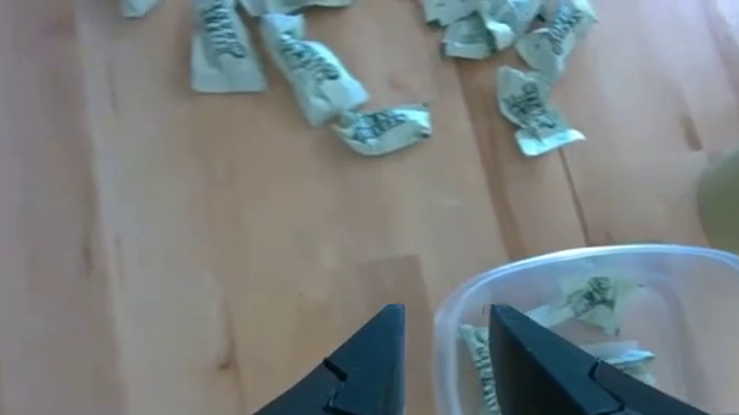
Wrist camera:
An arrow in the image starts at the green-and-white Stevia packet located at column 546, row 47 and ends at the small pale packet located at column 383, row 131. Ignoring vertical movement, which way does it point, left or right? left
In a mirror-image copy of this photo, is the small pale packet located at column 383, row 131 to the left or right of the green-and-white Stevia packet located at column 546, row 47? right
